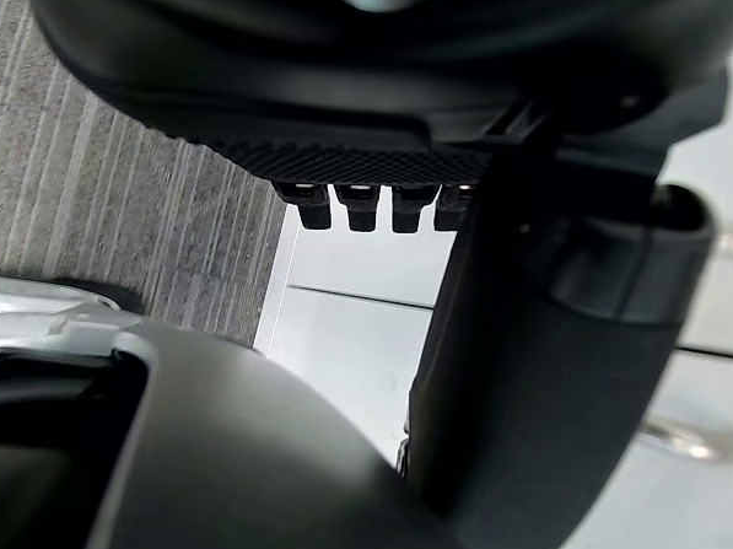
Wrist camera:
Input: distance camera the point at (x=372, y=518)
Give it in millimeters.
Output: 60 mm
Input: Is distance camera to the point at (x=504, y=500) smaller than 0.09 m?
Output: Yes
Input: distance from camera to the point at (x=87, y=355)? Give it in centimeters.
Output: 10.1 cm
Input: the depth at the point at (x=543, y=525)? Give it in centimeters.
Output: 6.0 cm
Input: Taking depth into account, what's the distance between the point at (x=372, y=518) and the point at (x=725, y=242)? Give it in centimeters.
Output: 15.2 cm
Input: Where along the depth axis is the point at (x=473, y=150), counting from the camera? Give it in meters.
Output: 0.061 m
